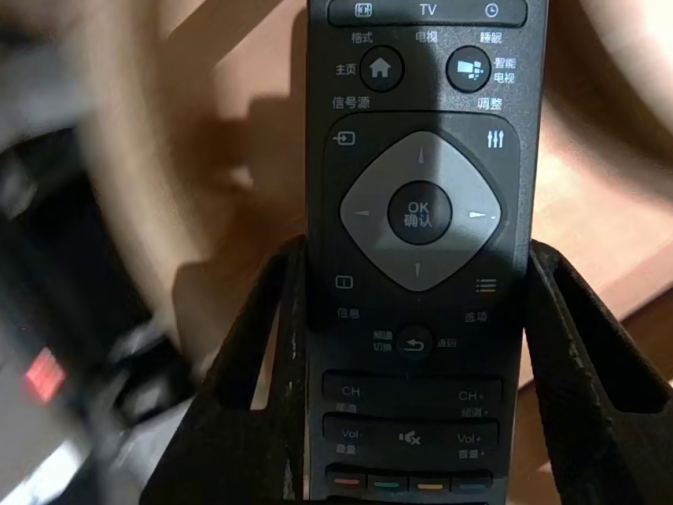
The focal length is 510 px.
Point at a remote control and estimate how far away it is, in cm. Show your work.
Pixel: (420, 214)
Edge pixels: (309, 258), (527, 260)
Span in pixels = sqrt((527 - 309)^2 + (260 - 258)^2) = 218 px
Actual span ≈ 3.8 cm
Distance = focal length * actual span / span in pixels = 510 * 3.8 / 218 = 8.9 cm
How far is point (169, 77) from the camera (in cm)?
21.0
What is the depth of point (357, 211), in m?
0.085
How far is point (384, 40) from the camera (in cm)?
8.1
